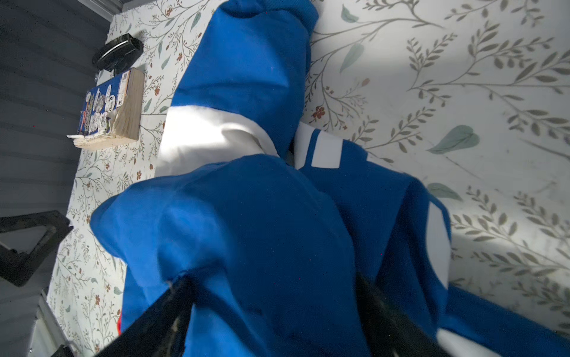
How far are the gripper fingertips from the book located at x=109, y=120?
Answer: about 44.7 cm
